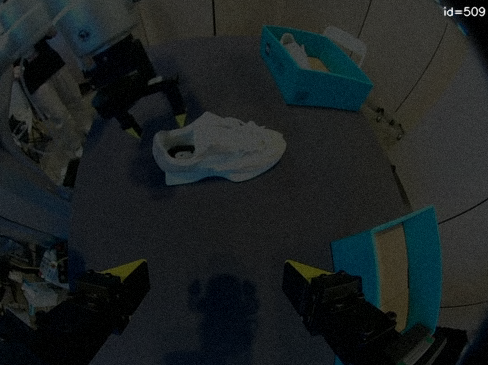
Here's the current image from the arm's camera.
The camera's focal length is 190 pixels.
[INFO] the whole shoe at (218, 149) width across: 0.128 m.
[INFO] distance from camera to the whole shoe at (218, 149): 0.327 m.
